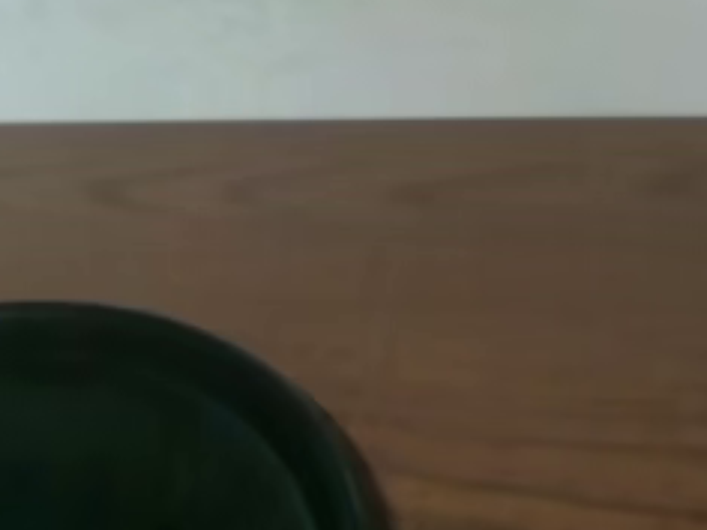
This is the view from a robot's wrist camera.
[request] ok so the spot at pixel <1, 453> and the spot at pixel <426, 154>, which one is further away from the camera in this shot
[reply] the spot at pixel <426, 154>
[request] Would you say the spot at pixel <402, 423> lies more than 200 millimetres from where the camera is? (Y/N)
[reply] Y
[request] Tell me the distance between the camera and the spot at pixel <82, 435>. Use mm. No need to be exact.
[reply] 384 millimetres
[request] What depth would a depth sensor at the camera report for the spot at pixel <115, 205> in mm? No need to be exact.
[reply] 560 millimetres
[request] Compute the depth difference, the spot at pixel <292, 327> minus the spot at pixel <447, 438>. Use mm. No need to be exact.
[reply] 72 millimetres
